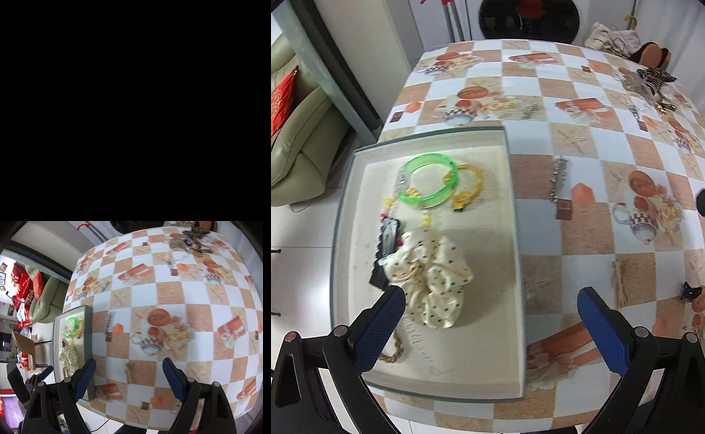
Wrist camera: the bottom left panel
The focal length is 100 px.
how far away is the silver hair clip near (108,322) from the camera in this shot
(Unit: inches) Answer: 11 in
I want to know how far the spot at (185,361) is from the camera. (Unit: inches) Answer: 7 in
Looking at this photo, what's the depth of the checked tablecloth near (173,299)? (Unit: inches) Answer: 8 in
